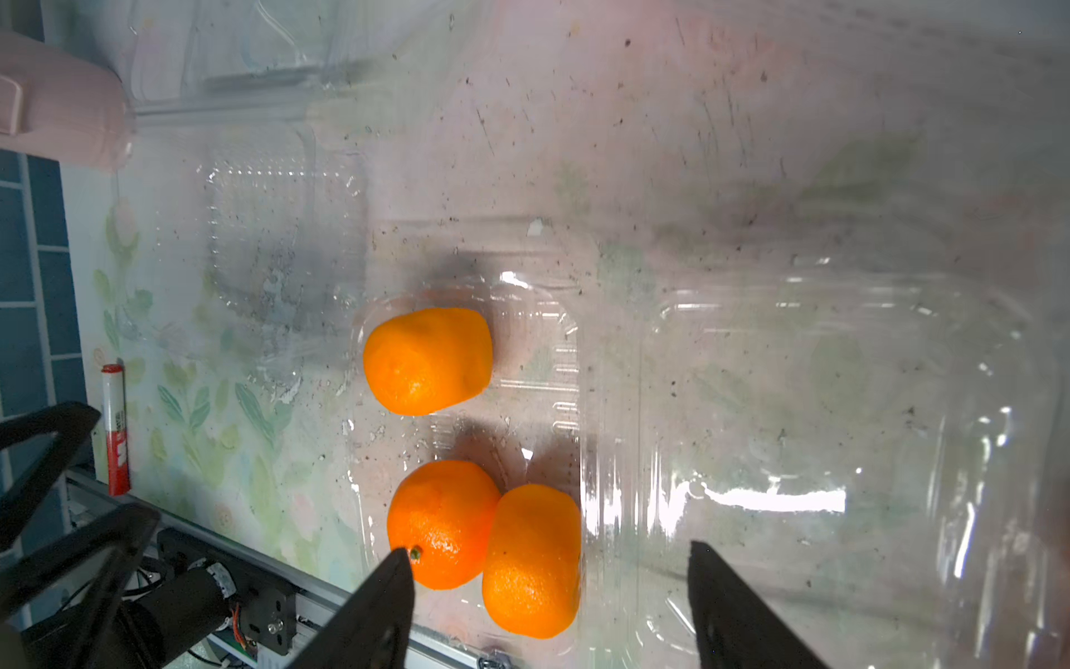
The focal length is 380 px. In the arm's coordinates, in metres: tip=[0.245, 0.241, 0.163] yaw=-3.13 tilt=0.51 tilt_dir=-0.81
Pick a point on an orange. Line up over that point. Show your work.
Orange: pixel (429, 354)
Spot straight below the gripper: (626, 406)
Error right in the picture ≈ -0.097 m
Error up in the picture ≈ 0.034 m
Picture right, in the arm's axes = (cos(yaw), sin(yaw)) = (cos(-3.13), sin(-3.13)) = (-1.000, -0.012)
Picture up, in the arm's axes = (-sin(yaw), cos(yaw)) = (0.012, -1.000)
Move = error right · picture right + error up · picture up = -0.097 · (-1.000, -0.012) + 0.034 · (0.012, -1.000) = (0.097, -0.033) m
Target = tip + move = (0.245, 0.241) + (0.097, -0.033) = (0.342, 0.208) m
Distance to move = √(0.097² + (-0.033)²) = 0.102 m
Lined up already (within 0.02 m)? 0.102 ≥ 0.02, so no
